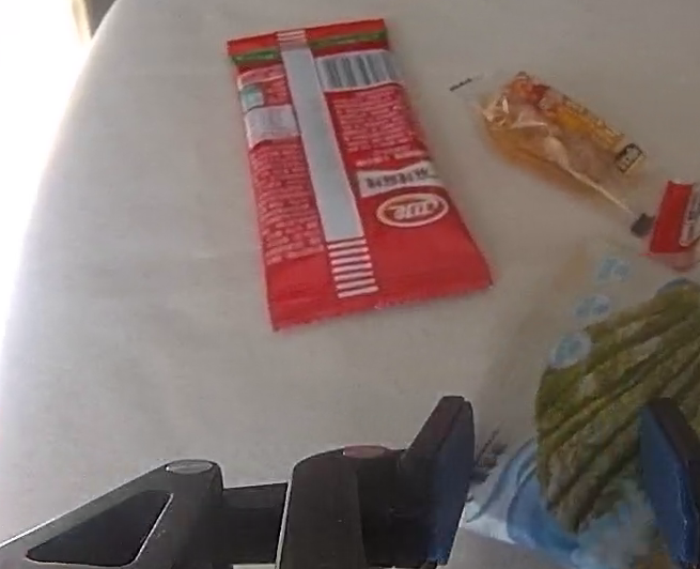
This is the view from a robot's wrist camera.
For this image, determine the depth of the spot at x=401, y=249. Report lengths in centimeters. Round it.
23 cm

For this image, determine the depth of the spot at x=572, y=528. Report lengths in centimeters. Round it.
16 cm

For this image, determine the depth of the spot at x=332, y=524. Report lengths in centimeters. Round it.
9 cm

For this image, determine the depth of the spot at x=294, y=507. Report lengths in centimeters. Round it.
9 cm

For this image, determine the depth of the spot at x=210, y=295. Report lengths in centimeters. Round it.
24 cm

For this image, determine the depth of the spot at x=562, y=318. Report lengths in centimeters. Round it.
22 cm

